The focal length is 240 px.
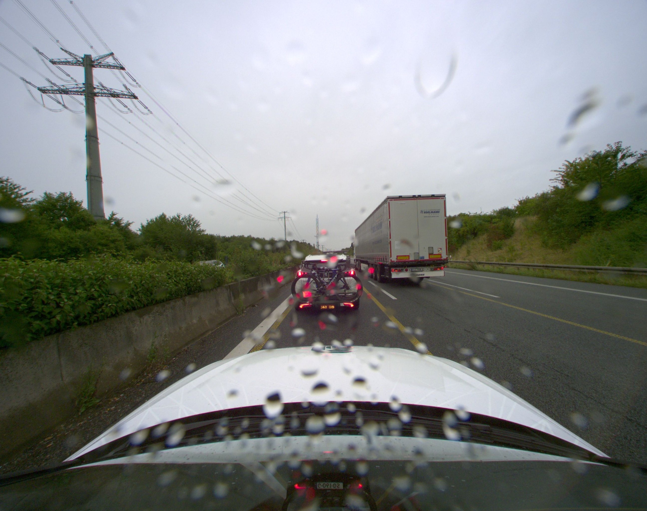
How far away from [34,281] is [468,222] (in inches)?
1713

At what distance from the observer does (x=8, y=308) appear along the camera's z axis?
6.74ft

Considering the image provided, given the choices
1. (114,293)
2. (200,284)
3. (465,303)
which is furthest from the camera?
(465,303)

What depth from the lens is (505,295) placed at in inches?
338

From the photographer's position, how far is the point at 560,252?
62.8 ft

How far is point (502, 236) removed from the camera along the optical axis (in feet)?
89.9

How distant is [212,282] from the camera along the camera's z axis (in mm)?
5292

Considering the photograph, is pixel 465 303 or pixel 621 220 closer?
pixel 465 303

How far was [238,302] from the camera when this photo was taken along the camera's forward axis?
21.3 feet

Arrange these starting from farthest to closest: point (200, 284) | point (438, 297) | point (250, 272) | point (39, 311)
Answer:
1. point (250, 272)
2. point (438, 297)
3. point (200, 284)
4. point (39, 311)

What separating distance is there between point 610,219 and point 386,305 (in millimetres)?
22116

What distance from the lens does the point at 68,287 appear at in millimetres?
2626

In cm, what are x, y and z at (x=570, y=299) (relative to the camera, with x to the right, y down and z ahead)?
(765, 141, 764)

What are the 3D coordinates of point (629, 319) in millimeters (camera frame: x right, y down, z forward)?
(6597, 1412, 5292)

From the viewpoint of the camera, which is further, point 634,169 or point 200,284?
point 634,169

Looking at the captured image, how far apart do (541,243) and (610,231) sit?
4.95 meters

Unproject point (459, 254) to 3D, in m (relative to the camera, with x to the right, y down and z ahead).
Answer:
(18.49, 0.13, 33.95)

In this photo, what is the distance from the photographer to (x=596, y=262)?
13.8 m

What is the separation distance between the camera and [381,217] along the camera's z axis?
11626 mm

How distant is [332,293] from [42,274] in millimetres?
4535

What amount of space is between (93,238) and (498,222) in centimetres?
4984

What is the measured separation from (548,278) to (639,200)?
11.9 metres
